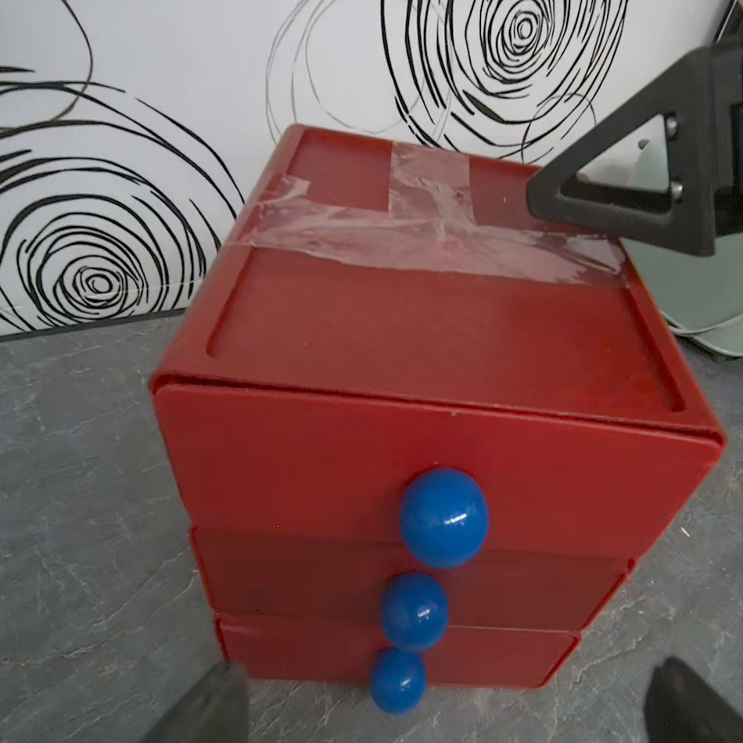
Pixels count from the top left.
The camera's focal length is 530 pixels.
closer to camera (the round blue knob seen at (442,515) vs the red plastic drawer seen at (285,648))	the round blue knob
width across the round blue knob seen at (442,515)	0.029 metres
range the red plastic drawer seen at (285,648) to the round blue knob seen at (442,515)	0.163 metres
